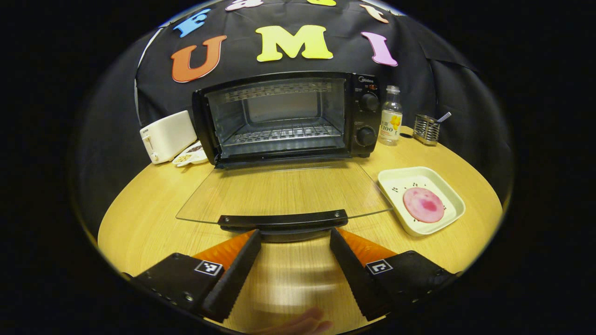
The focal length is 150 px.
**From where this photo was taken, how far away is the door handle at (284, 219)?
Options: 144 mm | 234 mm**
144 mm

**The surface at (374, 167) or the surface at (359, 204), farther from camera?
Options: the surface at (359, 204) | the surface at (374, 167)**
the surface at (374, 167)

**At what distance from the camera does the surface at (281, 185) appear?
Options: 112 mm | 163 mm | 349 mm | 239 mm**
239 mm

